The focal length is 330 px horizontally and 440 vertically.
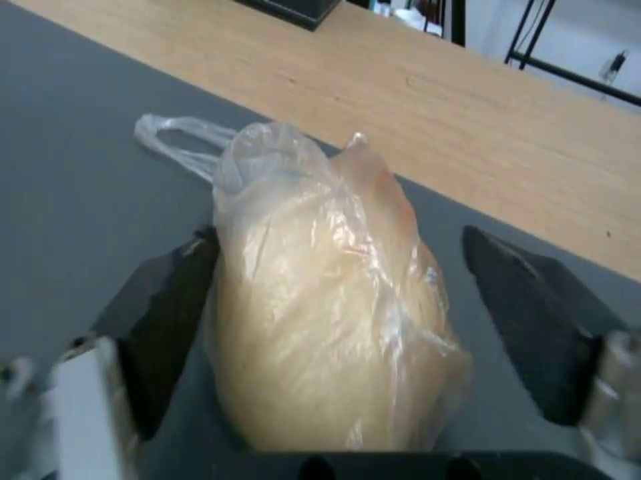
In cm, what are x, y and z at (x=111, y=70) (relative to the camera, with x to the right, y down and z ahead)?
(-13.0, -7.9, 19.9)

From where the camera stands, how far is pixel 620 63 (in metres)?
2.12

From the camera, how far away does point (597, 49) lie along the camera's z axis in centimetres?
213.9

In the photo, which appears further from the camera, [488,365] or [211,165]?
[211,165]

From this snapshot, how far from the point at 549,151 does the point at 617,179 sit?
5.2 centimetres

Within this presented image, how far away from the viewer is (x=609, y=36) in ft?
6.86

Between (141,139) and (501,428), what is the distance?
7.53 inches

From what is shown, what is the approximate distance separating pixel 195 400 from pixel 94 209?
0.268 ft

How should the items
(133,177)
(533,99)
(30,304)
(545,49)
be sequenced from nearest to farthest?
(30,304), (133,177), (533,99), (545,49)

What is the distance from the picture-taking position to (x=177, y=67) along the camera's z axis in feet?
0.72

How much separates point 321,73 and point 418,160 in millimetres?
96

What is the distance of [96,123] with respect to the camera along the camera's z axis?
0.17 metres

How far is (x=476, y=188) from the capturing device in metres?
0.20

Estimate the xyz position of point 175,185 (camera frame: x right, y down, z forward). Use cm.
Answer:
(-7.0, -2.0, 15.6)

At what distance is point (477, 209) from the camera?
7.50 inches

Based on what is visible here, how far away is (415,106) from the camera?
0.824 feet

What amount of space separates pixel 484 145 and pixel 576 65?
270.9 centimetres

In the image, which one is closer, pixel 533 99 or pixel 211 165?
pixel 211 165

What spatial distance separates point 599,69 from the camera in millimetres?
2188

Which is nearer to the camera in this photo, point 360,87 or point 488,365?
point 488,365

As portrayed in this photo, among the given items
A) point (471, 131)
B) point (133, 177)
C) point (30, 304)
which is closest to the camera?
point (30, 304)

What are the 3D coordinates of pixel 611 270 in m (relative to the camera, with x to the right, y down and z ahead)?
(0.162, 0.013, 0.179)

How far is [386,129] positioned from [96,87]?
180mm
